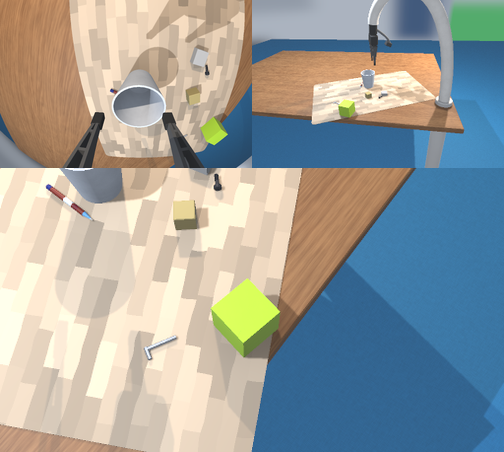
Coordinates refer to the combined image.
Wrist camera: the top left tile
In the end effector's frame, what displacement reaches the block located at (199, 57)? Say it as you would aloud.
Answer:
One hundred forty-one millimetres right, thirty-five millimetres up, one hundred thirty-three millimetres forward.
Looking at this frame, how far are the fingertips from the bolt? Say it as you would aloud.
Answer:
Two hundred twenty-five millimetres.
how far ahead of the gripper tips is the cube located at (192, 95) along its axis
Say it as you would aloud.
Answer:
One hundred twenty-four millimetres.
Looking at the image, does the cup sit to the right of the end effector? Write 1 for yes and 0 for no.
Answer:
1
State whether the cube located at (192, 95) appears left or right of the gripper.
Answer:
Right.
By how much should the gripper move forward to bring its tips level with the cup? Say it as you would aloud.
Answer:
One hundred thirty millimetres.
